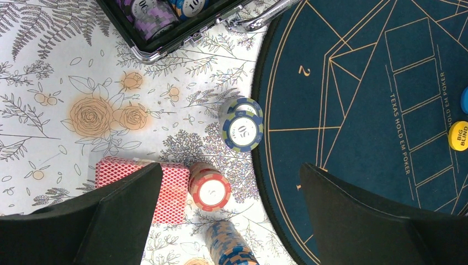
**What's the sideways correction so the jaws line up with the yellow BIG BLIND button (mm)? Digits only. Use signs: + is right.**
372

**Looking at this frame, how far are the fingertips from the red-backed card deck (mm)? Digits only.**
148

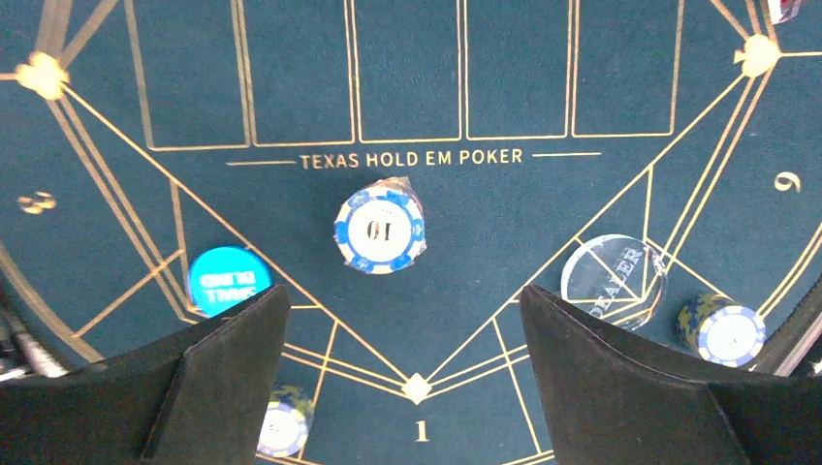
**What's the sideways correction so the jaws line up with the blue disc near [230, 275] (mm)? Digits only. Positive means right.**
-111

